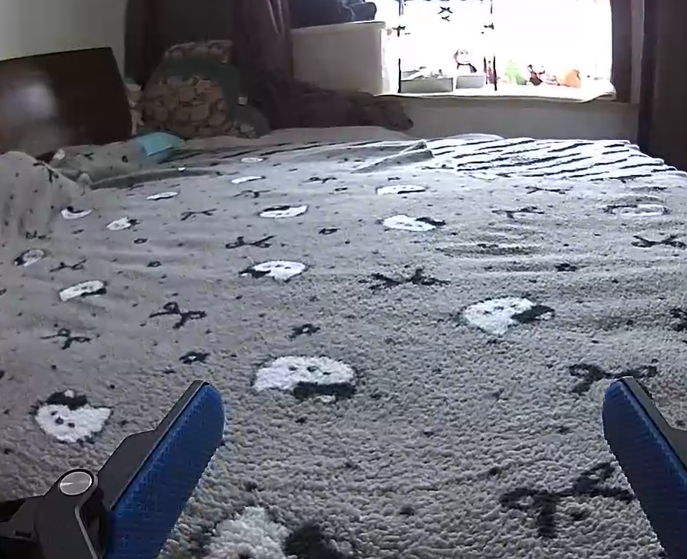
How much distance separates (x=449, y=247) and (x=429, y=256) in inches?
1.46

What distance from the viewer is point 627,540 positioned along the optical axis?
8.31 inches

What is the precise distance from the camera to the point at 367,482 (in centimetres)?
29.9

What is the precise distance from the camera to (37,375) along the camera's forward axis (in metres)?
0.443

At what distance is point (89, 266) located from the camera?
739 millimetres

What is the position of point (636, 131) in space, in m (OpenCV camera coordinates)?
(1.140, -0.581, 1.525)

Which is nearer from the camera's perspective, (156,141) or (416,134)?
(156,141)

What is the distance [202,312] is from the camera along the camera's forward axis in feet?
1.837

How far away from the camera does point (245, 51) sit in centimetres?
173.9

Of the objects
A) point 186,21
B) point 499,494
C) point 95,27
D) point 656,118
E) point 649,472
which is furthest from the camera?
point 186,21

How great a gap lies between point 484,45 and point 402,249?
194.1cm

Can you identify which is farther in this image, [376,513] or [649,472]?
[376,513]

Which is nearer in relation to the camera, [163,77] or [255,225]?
[255,225]

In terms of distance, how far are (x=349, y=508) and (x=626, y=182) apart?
84.6cm

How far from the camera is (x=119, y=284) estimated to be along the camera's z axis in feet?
2.173

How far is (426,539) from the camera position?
250mm

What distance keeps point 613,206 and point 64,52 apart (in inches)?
73.70

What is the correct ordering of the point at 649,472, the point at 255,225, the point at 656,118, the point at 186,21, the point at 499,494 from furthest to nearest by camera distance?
1. the point at 186,21
2. the point at 656,118
3. the point at 255,225
4. the point at 499,494
5. the point at 649,472

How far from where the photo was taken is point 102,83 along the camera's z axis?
1.627 m

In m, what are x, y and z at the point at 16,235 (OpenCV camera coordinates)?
(-0.763, -0.088, 0.894)

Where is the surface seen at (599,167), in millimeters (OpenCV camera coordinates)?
(614, -271, 997)

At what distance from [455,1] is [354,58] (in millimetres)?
760

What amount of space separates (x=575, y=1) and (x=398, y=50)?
3.546 feet
